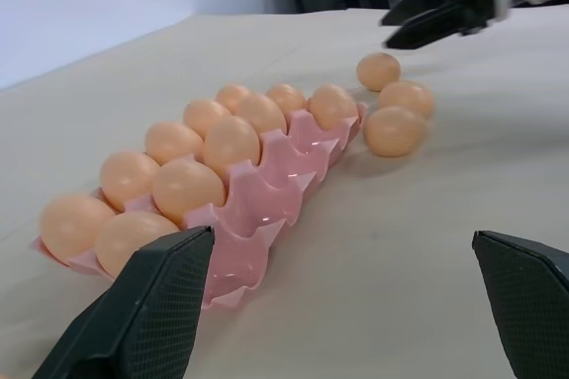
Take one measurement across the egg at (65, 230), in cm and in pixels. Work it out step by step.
True span ≈ 3.3 cm
Opposite edges: (51, 252), (89, 196)
Apparent span = √((89 - 51)² + (252 - 196)²) = 68 px
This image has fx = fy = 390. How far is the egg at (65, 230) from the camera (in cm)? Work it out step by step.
Depth = focal length · true span / apparent span = 390 · 3.3 / 68 = 18.9 cm
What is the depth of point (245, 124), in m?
0.236
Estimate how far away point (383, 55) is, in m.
0.361
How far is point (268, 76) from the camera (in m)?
0.475
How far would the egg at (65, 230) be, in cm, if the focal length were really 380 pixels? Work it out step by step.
Depth = focal length · true span / apparent span = 380 · 3.3 / 68 = 18.4 cm
